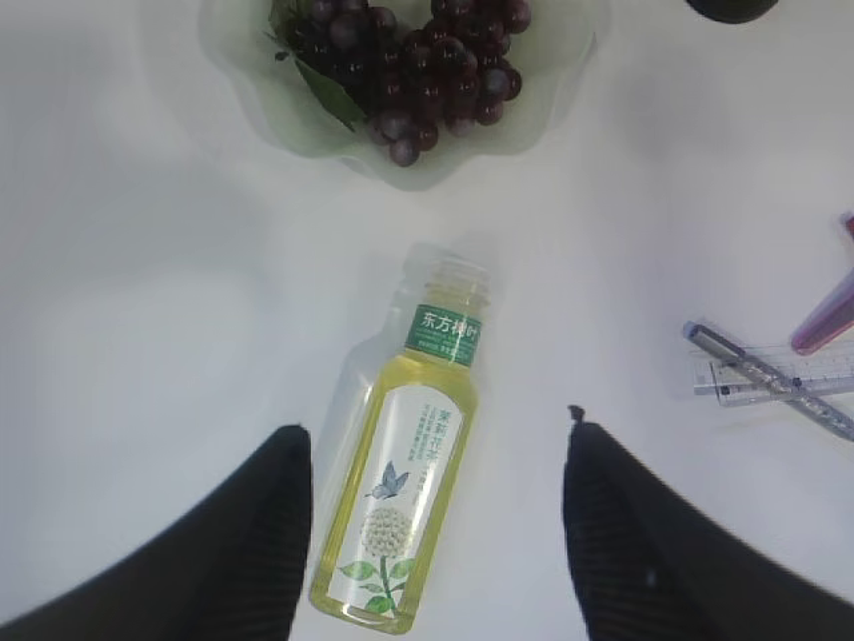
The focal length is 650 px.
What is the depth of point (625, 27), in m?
0.45
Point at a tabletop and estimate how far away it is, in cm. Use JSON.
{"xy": [122, 295], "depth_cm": 41.0}
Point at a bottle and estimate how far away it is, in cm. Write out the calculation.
Location: (402, 513)
Endpoints: (363, 429), (461, 458)
Apparent size = sqrt((461 - 363)^2 + (458 - 429)^2) = 102 px
Real size ≈ 5.6 cm
Depth = focal length * real size / apparent size = 650 * 5.6 / 102 = 35.7 cm
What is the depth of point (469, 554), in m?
0.40
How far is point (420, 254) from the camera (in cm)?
42.2
